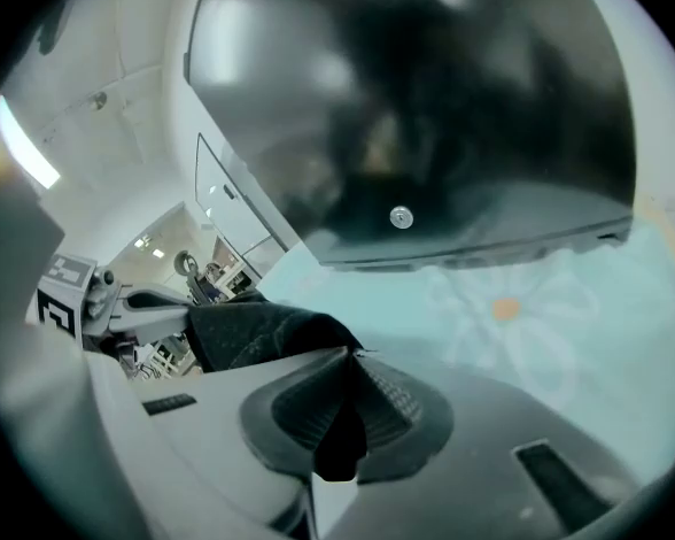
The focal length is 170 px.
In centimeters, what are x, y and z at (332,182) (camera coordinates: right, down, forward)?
(-0.6, -9.0, 16.5)

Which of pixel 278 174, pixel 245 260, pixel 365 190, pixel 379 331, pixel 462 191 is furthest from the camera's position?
pixel 245 260

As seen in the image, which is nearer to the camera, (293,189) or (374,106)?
(374,106)

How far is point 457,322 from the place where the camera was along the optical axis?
12.1 cm

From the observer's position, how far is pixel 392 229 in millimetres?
163

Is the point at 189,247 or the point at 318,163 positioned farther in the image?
the point at 189,247

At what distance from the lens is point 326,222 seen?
0.717ft

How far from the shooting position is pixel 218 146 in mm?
995

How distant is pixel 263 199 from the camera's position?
110.2 cm

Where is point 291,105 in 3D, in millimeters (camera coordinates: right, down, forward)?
(-46, -152, 120)

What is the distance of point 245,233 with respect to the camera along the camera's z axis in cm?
141.6

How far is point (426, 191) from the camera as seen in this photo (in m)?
0.12

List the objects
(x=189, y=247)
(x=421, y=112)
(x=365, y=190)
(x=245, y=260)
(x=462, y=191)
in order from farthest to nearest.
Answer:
(x=189, y=247)
(x=245, y=260)
(x=365, y=190)
(x=462, y=191)
(x=421, y=112)

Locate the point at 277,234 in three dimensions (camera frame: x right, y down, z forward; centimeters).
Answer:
(-41.5, -23.7, 114.4)

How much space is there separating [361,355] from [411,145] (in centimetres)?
14.5

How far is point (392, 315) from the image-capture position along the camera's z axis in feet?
0.57

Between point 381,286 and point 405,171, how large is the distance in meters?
0.14

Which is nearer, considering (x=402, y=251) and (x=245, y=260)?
(x=402, y=251)

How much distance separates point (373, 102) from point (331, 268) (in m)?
0.29

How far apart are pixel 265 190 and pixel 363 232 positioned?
0.579 ft

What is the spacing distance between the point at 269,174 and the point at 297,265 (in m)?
0.33

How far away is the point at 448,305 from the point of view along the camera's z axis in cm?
13.7

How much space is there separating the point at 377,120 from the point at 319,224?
0.492 feet
